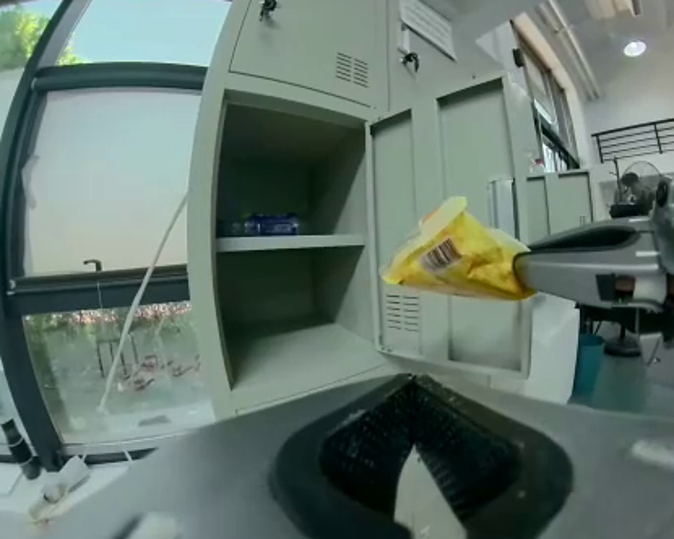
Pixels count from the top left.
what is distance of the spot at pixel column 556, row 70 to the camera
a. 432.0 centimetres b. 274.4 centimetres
b
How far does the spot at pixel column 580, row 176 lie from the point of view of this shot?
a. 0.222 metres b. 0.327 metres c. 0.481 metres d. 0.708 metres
c
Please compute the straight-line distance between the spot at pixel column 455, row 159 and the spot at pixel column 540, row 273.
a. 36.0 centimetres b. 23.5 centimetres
b
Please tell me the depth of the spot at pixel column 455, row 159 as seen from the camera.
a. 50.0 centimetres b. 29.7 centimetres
b
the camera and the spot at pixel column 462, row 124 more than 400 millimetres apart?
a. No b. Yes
a
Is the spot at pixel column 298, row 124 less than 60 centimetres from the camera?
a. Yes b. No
a
